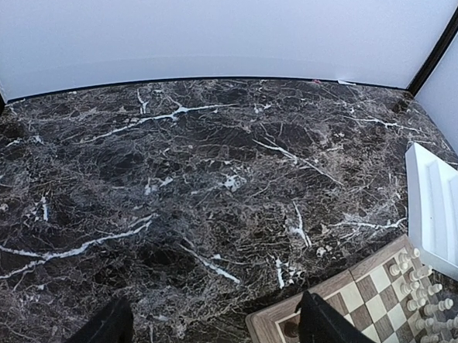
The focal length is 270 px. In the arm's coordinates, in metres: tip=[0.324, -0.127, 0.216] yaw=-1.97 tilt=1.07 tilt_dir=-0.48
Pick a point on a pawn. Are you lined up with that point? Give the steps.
Pawn: pixel (406, 287)
Where the gripper would land if lowered straight down: (185, 331)
Gap right in the image: about 0.300 m
Gap up in the image: about 0.022 m
Image right, in the arm's axes = (cos(yaw), sin(yaw)) = (cos(-1.97), sin(-1.97)) = (-0.389, -0.921)
Image up, in the arm's axes = (-sin(yaw), cos(yaw)) = (0.921, -0.389)
Move = gap right * image right + gap up * image up = 0.300 * (-0.389, -0.921) + 0.022 * (0.921, -0.389) = (-0.096, -0.285) m
Target = tip + move = (0.324, -0.127) + (-0.096, -0.285) = (0.228, -0.412) m
Distance to move = sqrt((-0.096)^2 + (-0.285)^2) = 0.301 m
Lined up (within 0.02 m)? 0.301 >= 0.02, so no
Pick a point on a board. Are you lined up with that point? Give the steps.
Board: pixel (365, 293)
Where the gripper would land if lowered straight down: (185, 331)
Gap right in the image: about 0.223 m
Gap up in the image: about 0.027 m
Image right, in the arm's axes = (cos(yaw), sin(yaw)) = (cos(-1.97), sin(-1.97)) = (-0.389, -0.921)
Image up, in the arm's axes = (-sin(yaw), cos(yaw)) = (0.921, -0.389)
Move = gap right * image right + gap up * image up = 0.223 * (-0.389, -0.921) + 0.027 * (0.921, -0.389) = (-0.062, -0.216) m
Target = tip + move = (0.324, -0.127) + (-0.062, -0.216) = (0.262, -0.343) m
Distance to move = sqrt((-0.062)^2 + (-0.216)^2) = 0.225 m
Lined up (within 0.02 m)? 0.225 >= 0.02, so no
